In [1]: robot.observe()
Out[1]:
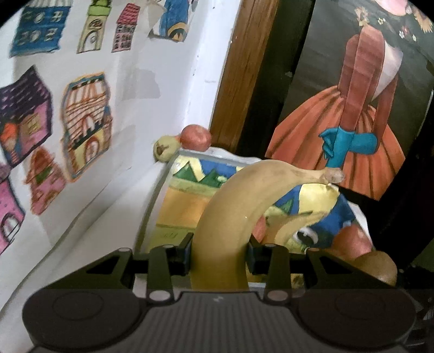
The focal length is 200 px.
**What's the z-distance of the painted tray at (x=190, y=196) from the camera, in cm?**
Approximately 32.4 centimeters.

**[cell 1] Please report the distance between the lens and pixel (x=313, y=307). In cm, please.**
4.7 centimeters from the camera.

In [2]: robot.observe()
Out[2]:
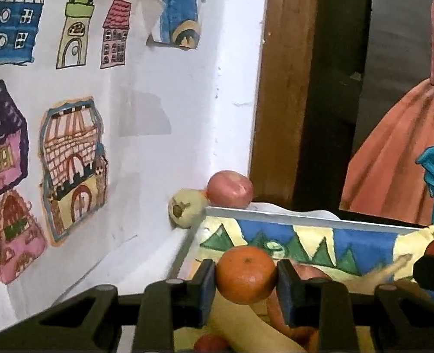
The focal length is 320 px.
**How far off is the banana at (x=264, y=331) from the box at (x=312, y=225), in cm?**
It comes to 21.3 centimeters.

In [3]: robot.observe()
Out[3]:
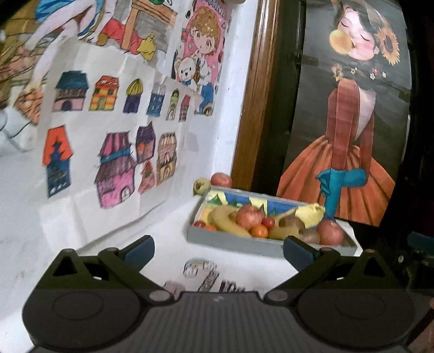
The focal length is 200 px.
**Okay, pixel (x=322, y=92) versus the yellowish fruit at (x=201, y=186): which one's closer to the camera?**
It looks like the yellowish fruit at (x=201, y=186) is nearer.

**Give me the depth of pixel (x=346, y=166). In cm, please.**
Roughly 76.0 centimeters from the viewpoint.

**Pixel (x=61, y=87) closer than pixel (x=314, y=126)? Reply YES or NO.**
YES.

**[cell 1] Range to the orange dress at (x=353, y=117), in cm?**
About 55.7 centimeters from the camera.

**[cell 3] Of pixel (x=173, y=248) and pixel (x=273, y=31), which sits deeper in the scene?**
Probably pixel (x=273, y=31).

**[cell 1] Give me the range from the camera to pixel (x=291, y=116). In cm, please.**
61.9 centimeters or so.

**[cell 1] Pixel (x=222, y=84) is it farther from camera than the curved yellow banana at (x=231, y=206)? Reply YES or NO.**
YES.

